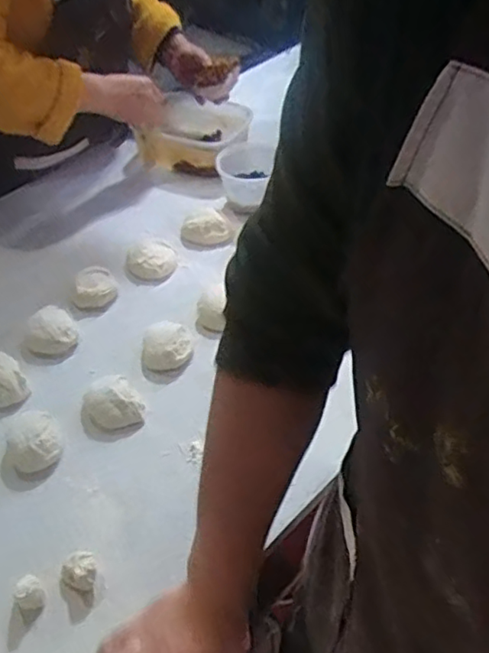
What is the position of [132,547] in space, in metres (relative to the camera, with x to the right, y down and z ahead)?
(-0.120, 0.237, 0.619)

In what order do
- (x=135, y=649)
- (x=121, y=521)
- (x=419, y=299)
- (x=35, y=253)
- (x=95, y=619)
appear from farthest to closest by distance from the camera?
(x=35, y=253) > (x=121, y=521) > (x=95, y=619) > (x=135, y=649) > (x=419, y=299)

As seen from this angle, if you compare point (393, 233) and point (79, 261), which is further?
point (79, 261)

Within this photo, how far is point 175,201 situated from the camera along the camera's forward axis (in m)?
1.090

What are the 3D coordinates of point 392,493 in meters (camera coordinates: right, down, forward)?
(0.070, 0.080, 0.284)

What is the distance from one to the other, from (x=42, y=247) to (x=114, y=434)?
0.421m

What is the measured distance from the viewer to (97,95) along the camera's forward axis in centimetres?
101.9

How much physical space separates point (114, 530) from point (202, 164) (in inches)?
29.13

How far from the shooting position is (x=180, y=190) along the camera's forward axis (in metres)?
1.112

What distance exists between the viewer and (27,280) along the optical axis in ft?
3.178

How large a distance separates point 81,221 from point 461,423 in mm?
953

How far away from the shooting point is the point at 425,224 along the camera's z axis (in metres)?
0.234

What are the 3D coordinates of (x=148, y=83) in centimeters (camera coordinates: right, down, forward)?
(-16.6, -41.1, 107.6)

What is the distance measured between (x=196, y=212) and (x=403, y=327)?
0.874 metres

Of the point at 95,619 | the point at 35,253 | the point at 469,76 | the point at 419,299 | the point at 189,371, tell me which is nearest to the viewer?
the point at 469,76

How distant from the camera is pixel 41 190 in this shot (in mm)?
1091

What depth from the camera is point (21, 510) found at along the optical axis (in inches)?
25.53

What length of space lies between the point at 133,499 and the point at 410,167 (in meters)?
0.528

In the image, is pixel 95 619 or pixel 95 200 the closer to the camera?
pixel 95 619

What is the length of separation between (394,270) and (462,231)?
0.040m

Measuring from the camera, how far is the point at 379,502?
0.303 metres

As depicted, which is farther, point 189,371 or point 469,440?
point 189,371

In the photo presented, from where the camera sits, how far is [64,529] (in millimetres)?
631
